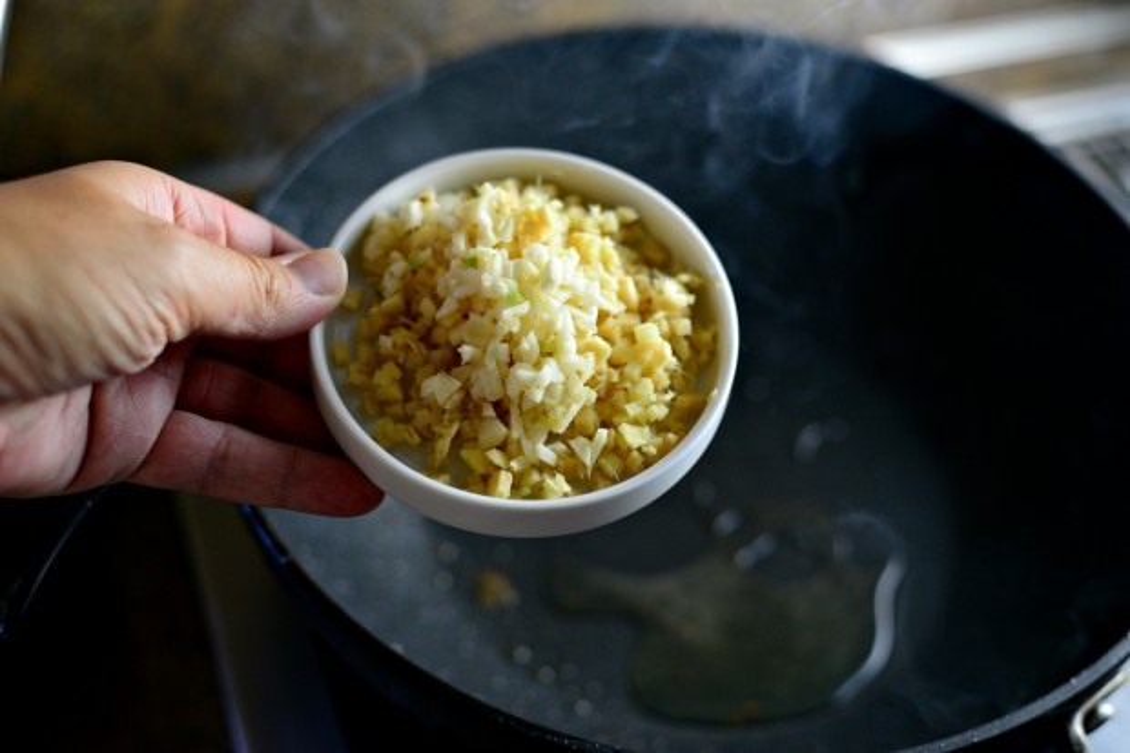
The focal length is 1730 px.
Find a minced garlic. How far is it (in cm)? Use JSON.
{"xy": [522, 340], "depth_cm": 40.8}
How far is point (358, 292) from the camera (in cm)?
44.4
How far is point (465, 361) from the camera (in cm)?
41.3
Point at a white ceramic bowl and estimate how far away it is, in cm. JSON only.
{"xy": [533, 509], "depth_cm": 40.3}
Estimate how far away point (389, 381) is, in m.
0.423
